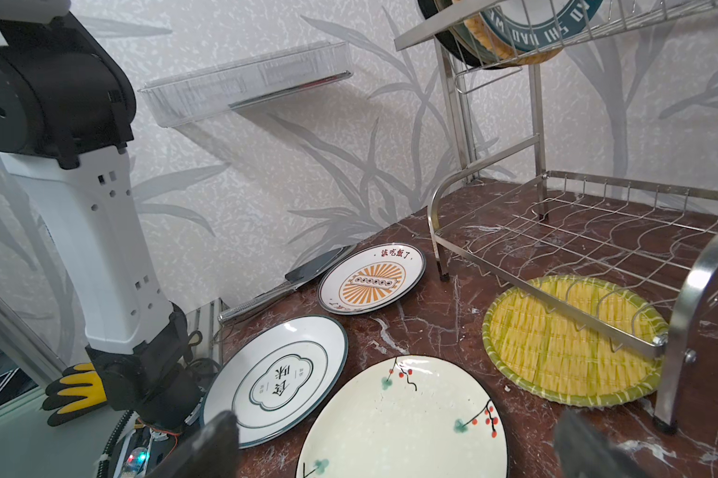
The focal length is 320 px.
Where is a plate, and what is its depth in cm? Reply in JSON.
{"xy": [403, 456], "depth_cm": 29.9}
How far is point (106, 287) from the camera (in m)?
0.303
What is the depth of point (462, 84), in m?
0.828
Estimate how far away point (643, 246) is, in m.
0.452
